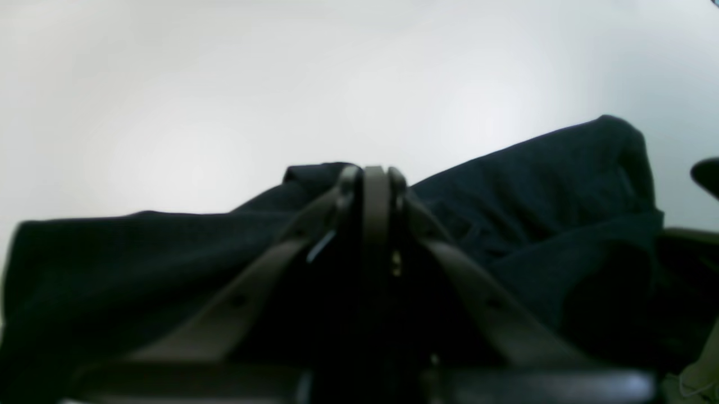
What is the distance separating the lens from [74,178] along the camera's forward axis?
16.3 cm

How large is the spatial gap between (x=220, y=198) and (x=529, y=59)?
262mm

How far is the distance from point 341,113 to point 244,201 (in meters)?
0.085

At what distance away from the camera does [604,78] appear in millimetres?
259

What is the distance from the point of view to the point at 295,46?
21.5 centimetres

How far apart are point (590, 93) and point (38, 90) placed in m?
0.386

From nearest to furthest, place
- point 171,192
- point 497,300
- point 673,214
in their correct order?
point 497,300, point 171,192, point 673,214

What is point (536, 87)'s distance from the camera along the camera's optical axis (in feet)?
0.801

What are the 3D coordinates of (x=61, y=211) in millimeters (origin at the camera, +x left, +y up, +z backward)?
(159, -3, -157)

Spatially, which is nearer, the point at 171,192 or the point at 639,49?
the point at 171,192

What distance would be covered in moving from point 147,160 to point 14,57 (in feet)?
0.358

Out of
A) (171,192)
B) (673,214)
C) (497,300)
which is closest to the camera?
(497,300)

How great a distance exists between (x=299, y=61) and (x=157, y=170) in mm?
115

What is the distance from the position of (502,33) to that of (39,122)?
1.080 ft

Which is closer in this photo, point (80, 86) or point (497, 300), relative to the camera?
point (497, 300)

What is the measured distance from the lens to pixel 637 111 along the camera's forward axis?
25.3 cm

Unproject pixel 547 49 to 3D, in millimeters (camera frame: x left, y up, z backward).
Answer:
(-157, 135, -261)

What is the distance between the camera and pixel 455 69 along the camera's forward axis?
0.773 feet

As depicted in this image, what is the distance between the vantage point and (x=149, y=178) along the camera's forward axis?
17.0cm

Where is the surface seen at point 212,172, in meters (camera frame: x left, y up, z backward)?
(0.089, 0.019, -0.177)

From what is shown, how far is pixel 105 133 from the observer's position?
0.173 metres

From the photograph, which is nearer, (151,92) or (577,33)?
(151,92)

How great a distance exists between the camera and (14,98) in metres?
0.171
